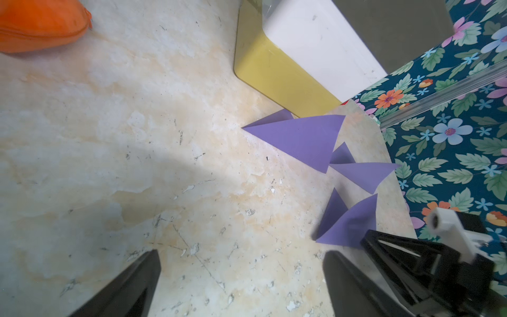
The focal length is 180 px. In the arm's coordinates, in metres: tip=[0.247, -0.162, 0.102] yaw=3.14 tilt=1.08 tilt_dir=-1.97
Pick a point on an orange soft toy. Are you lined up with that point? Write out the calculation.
Orange soft toy: at (39, 24)
Spot straight below the gripper: (186, 259)
Error right in the image ≈ -0.140 m
Error up in the image ≈ 0.138 m
Image right, in the arm's axes = (cos(yaw), sin(yaw)) = (cos(3.14), sin(3.14)) = (-1.000, 0.002)
Image up, in the arm's axes = (-sin(yaw), cos(yaw)) = (-0.002, -1.000)
Move = error right · image right + error up · image up = -0.140 · (-1.000, 0.002) + 0.138 · (-0.002, -1.000) = (0.140, -0.138) m
Target = tip + move = (0.247, -0.162) + (0.140, -0.138) = (0.387, -0.300) m
Distance to move = √(0.140² + (-0.138)²) = 0.197 m
Lined up (within 0.02 m)? 0.197 ≥ 0.02, so no
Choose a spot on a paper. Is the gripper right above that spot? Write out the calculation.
Paper: at (303, 136)
Spot straight below the gripper: (186, 259)
Error right in the image ≈ 0.143 m
Error up in the image ≈ 0.155 m
Image right, in the arm's axes = (cos(yaw), sin(yaw)) = (cos(3.14), sin(3.14)) = (-1.000, 0.002)
Image up, in the arm's axes = (-sin(yaw), cos(yaw)) = (-0.002, -1.000)
Move = error right · image right + error up · image up = 0.143 · (-1.000, 0.002) + 0.155 · (-0.002, -1.000) = (-0.143, -0.155) m
Target = tip + move = (0.247, -0.162) + (-0.143, -0.155) = (0.104, -0.317) m
Distance to move = √((-0.143)² + (-0.155)²) = 0.211 m
Lined up (within 0.02 m)? 0.211 ≥ 0.02, so no
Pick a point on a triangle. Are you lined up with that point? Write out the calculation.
Triangle: at (367, 174)
Spot straight below the gripper: (186, 259)
Error right in the image ≈ 0.371 m
Error up in the image ≈ 0.154 m
Image right, in the arm's axes = (cos(yaw), sin(yaw)) = (cos(3.14), sin(3.14)) = (-1.000, 0.002)
Image up, in the arm's axes = (-sin(yaw), cos(yaw)) = (-0.002, -1.000)
Move = error right · image right + error up · image up = 0.371 · (-1.000, 0.002) + 0.154 · (-0.002, -1.000) = (-0.371, -0.153) m
Target = tip + move = (0.247, -0.162) + (-0.371, -0.153) = (-0.124, -0.315) m
Distance to move = √((-0.371)² + (-0.153)²) = 0.401 m
Lined up (within 0.02 m)? 0.401 ≥ 0.02, so no
